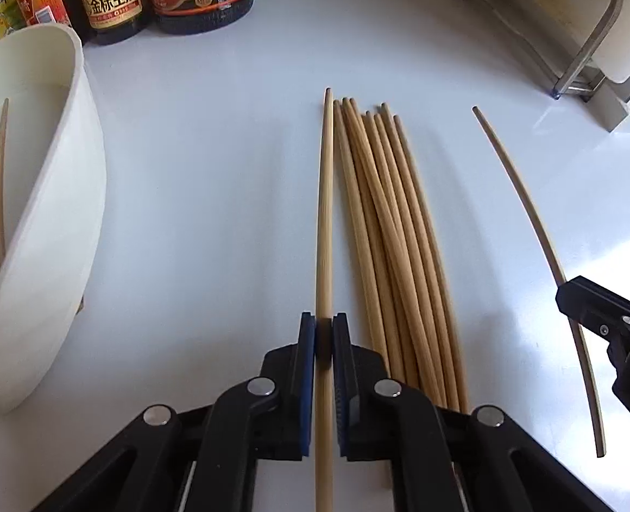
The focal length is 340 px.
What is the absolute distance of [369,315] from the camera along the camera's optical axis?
0.16 meters

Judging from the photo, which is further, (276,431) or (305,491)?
(305,491)

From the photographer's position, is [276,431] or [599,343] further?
[599,343]

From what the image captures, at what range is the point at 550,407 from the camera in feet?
0.50

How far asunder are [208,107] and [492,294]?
22.1cm

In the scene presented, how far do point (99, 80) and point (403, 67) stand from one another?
0.26 m

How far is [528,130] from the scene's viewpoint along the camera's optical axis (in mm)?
229

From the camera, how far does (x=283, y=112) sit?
0.21m

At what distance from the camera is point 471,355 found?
0.533 feet

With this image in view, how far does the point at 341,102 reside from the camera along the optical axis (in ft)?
0.70

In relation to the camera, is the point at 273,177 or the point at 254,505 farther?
the point at 273,177

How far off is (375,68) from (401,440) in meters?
0.26

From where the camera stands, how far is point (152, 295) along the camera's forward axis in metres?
0.16

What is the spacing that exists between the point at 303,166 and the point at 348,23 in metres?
0.18

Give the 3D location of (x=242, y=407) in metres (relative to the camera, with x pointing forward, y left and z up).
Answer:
(0.071, 0.017, -0.035)

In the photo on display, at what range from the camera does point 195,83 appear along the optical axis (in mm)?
214

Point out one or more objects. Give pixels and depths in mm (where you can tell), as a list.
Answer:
- single chopstick [325,201]
- steel rack [558,0]: 192 mm

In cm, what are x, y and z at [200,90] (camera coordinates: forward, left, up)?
(21.2, 8.5, 12.0)
